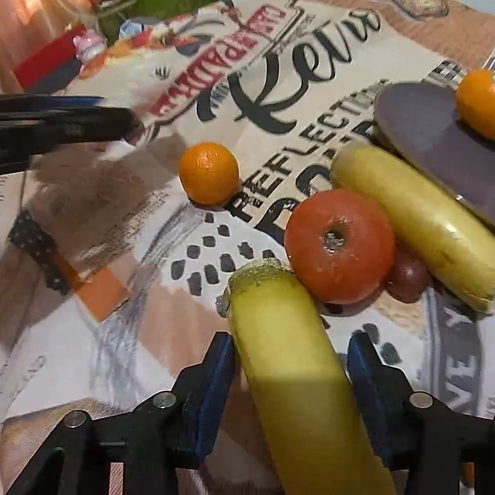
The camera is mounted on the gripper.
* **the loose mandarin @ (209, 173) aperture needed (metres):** 0.035
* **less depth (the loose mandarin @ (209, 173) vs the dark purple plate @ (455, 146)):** loose mandarin
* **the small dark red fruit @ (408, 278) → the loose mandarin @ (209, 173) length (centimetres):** 11.7
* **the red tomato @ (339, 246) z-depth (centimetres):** 11.5
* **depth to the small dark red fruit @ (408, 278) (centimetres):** 13.5
